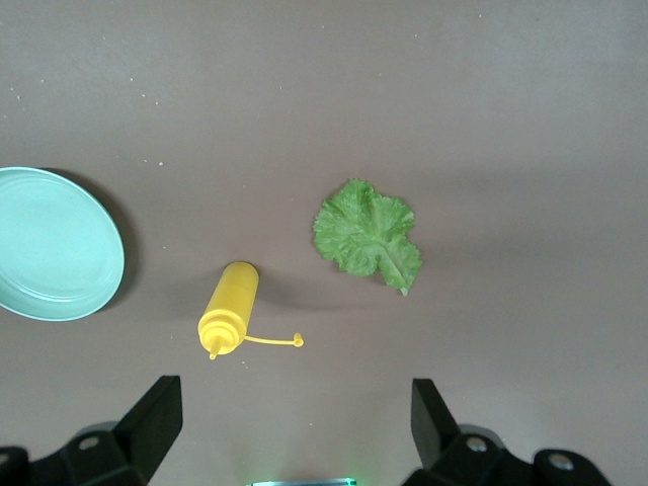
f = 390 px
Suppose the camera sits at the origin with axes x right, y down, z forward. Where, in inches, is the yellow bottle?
(-3.8, 3.0, 14.7)
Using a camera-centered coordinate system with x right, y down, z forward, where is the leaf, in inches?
(1.7, -0.9, 19.3)
